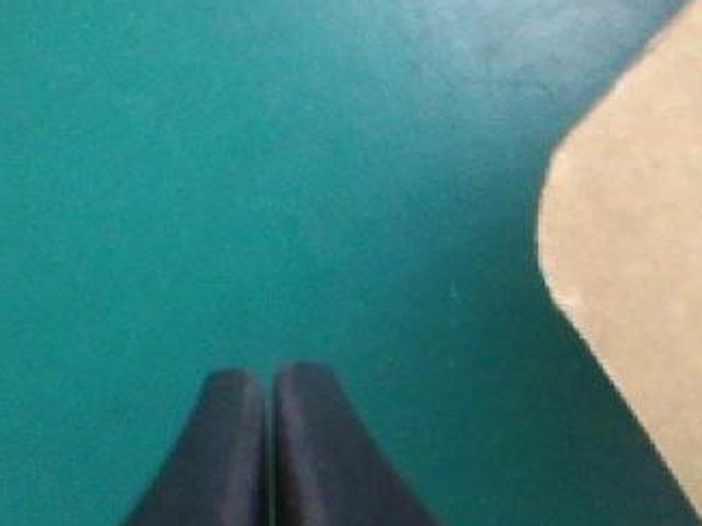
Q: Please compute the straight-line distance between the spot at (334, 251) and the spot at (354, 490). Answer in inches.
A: about 5.4 in
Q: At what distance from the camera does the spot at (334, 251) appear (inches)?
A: about 8.9 in
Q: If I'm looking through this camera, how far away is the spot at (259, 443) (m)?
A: about 0.099 m
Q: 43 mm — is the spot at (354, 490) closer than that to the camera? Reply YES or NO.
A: NO
